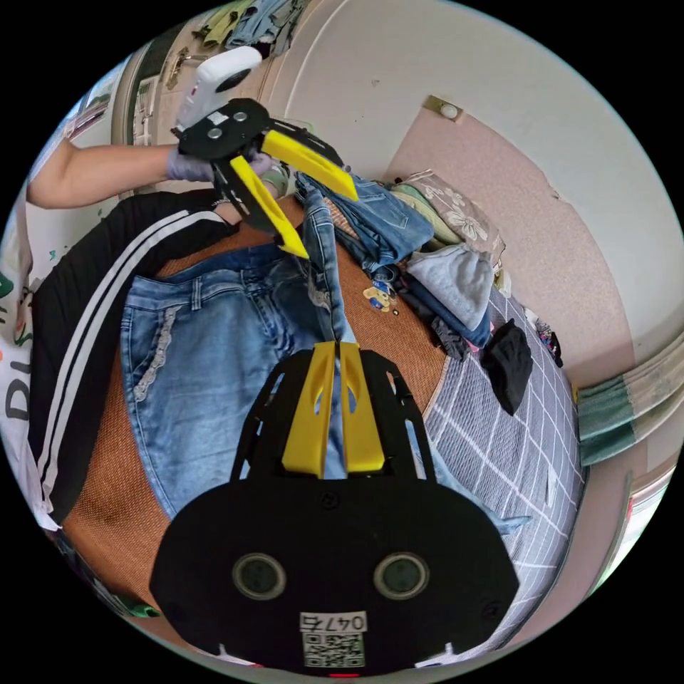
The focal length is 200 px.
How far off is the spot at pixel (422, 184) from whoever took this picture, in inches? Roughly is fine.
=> 25 in
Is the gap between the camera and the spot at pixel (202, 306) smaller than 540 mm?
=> yes
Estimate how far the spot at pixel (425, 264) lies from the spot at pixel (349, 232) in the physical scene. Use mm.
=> 222 mm
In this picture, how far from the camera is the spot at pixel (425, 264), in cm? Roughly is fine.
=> 45 cm
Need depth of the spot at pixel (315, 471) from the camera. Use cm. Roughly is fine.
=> 6 cm
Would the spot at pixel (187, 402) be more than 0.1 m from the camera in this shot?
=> yes
